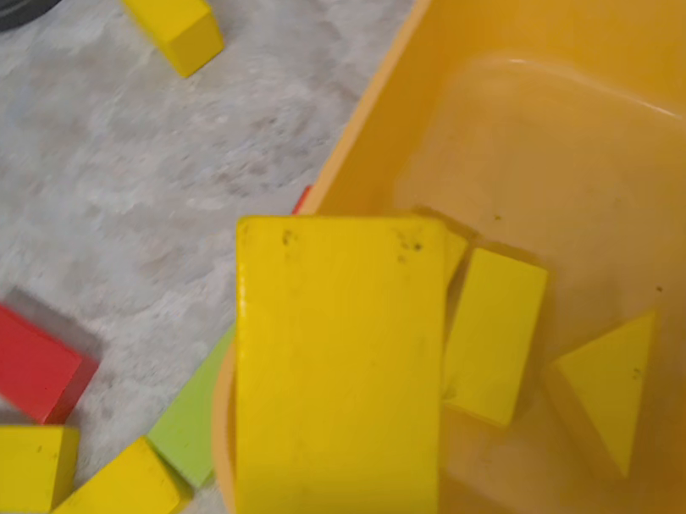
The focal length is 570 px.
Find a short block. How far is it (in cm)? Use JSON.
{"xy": [494, 334], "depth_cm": 22.2}
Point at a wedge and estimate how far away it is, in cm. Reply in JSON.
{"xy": [609, 386], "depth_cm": 20.0}
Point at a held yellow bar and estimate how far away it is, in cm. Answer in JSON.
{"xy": [334, 379], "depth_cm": 8.2}
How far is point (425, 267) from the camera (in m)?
0.081
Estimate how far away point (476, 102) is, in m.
0.276
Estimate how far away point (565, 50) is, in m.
0.267
